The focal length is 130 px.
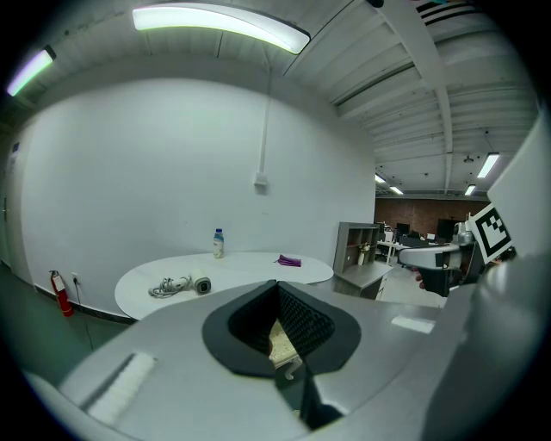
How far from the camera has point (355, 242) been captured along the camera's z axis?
5.060 ft

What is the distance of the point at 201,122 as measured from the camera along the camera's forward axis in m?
0.802

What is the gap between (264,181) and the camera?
1.022 meters

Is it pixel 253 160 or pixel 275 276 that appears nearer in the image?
pixel 275 276

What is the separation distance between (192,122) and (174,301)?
3.827 feet

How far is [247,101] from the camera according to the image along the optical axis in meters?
0.929

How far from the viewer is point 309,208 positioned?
1.291 metres

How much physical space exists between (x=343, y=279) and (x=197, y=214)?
1610 mm

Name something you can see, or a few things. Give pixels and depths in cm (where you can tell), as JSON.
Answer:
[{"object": "bottle", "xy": [219, 243], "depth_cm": 83.4}, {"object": "coiled cable", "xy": [171, 287]}, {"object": "purple pouch", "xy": [288, 259], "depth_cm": 87.8}, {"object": "white dressing table", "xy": [244, 269], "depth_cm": 73.9}]

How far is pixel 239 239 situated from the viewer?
1.018 m

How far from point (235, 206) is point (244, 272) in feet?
1.685

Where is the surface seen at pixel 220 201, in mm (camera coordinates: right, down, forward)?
(-410, -134, 934)

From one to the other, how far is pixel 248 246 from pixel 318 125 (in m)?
1.546

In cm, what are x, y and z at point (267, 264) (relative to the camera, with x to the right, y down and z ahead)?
(-5.2, 30.7, 83.6)

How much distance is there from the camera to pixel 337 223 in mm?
1498

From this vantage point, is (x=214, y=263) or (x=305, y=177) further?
(x=305, y=177)

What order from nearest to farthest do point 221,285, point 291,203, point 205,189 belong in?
point 221,285 < point 205,189 < point 291,203

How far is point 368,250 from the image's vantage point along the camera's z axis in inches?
66.59
